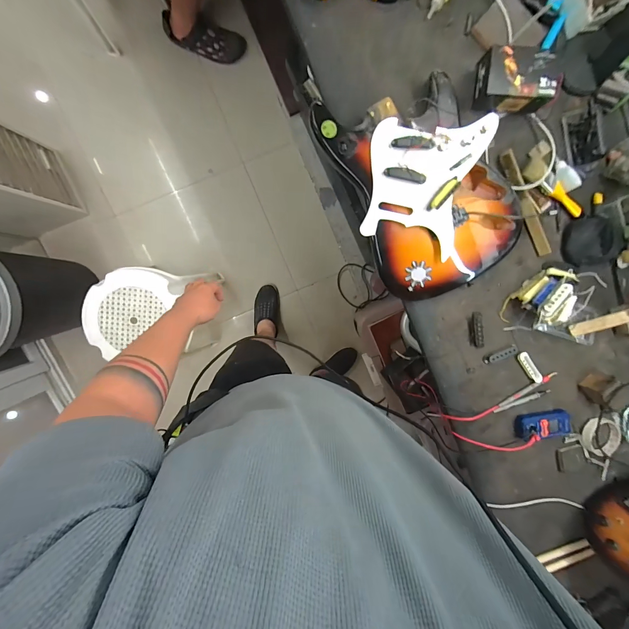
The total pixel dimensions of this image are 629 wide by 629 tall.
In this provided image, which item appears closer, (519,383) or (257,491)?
(257,491)

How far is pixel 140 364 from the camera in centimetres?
39.9

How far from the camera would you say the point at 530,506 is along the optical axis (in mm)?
764

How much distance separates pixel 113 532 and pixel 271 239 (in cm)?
134.3

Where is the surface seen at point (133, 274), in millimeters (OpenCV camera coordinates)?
(-560, -123, 942)

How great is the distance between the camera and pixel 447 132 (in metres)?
0.557

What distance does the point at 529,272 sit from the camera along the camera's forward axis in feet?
2.215

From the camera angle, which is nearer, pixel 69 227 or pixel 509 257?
pixel 509 257

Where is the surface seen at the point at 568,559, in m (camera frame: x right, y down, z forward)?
(0.621, 0.600, 0.744)

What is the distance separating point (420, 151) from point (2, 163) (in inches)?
50.02

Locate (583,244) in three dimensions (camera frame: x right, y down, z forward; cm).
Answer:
(56.4, -14.7, 63.7)

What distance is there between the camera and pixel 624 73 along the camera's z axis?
559 mm

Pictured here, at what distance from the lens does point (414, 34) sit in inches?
23.63

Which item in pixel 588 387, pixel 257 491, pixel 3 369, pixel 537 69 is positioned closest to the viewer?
pixel 257 491

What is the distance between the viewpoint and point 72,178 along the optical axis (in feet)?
4.106

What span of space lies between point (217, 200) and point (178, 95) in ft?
1.456

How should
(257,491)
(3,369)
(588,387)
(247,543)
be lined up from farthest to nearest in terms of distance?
(3,369) > (588,387) > (257,491) > (247,543)

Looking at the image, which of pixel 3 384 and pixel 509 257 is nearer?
pixel 509 257

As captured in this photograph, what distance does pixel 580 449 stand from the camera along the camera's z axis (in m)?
0.736

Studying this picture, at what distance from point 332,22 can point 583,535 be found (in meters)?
1.261

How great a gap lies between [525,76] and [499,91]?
0.049 meters

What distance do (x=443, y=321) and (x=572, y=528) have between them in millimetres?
611

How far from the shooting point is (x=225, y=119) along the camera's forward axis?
4.294ft
